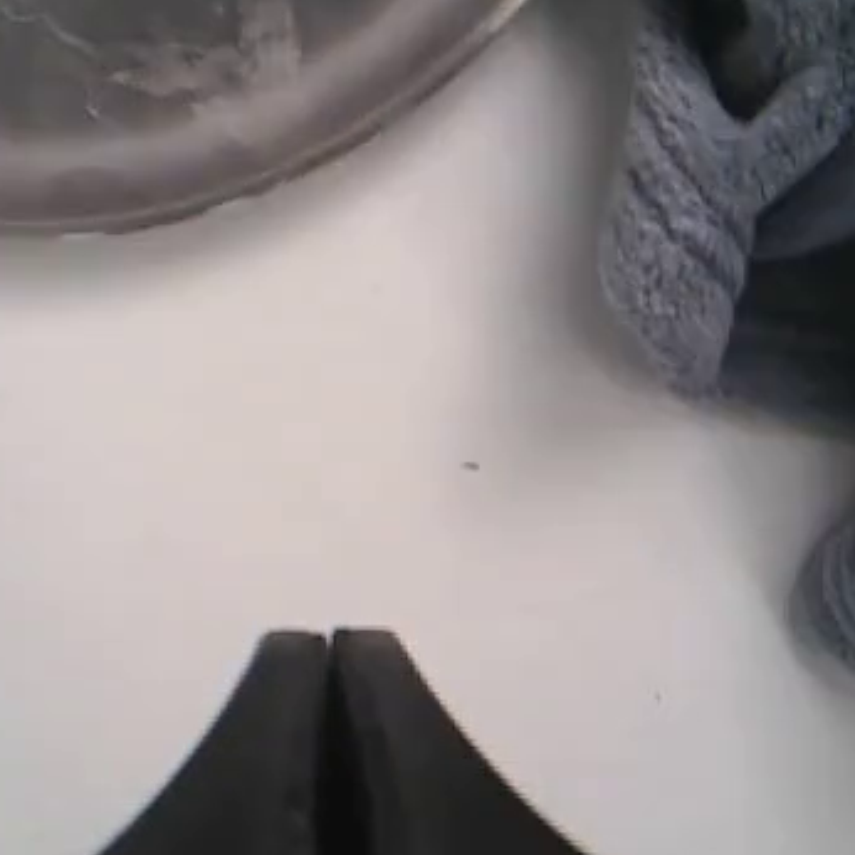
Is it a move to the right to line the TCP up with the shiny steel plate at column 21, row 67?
no

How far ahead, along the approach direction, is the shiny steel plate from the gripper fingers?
0.162 meters

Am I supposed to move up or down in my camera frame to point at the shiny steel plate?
up

